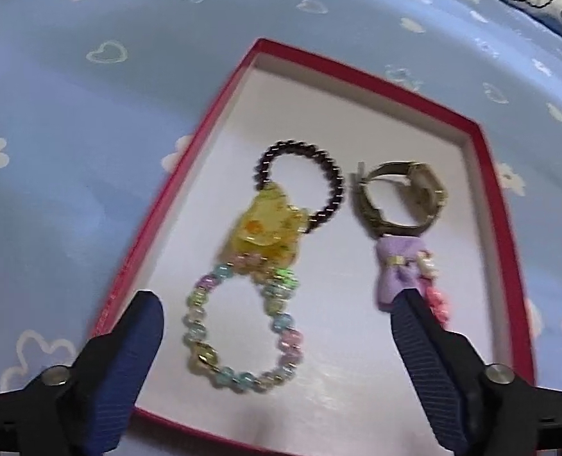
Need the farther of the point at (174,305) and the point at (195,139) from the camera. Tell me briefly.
I think the point at (195,139).

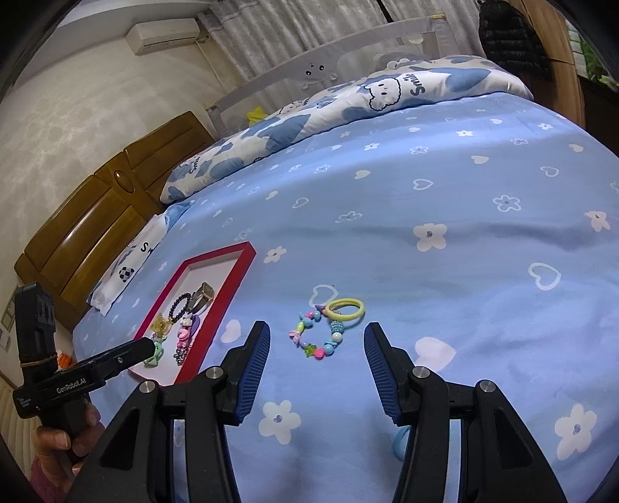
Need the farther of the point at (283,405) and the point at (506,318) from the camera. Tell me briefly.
I think the point at (283,405).

